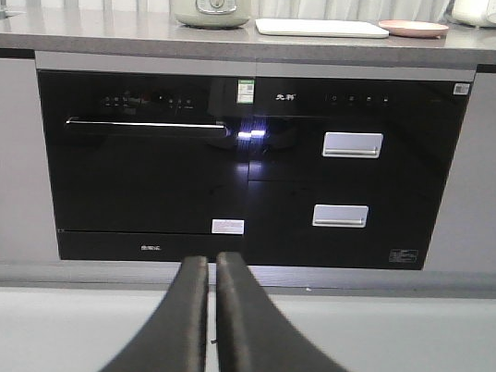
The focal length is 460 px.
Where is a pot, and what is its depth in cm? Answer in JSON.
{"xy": [210, 2], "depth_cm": 131.9}
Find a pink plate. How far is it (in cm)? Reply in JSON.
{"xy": [406, 28], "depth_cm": 131.3}
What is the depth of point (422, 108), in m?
1.273
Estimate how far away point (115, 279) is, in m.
1.528
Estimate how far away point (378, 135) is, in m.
1.308
